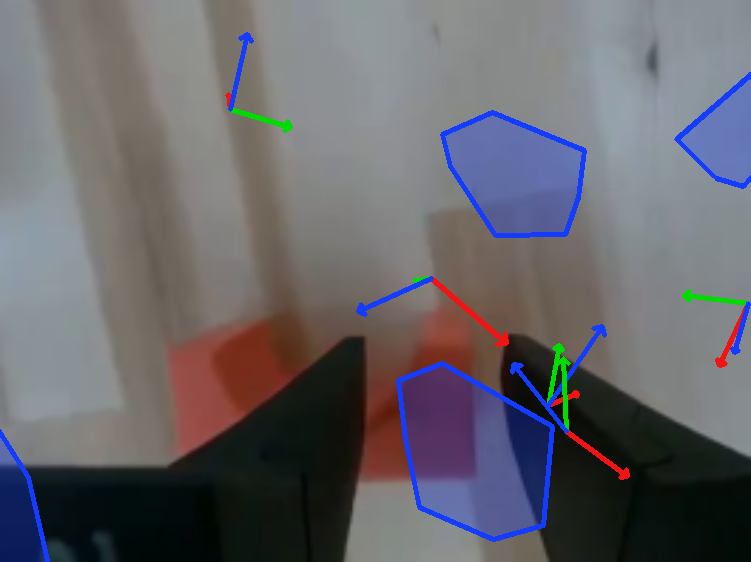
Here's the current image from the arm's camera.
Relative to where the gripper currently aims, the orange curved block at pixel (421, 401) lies 0.3 cm left and 0.9 cm down.
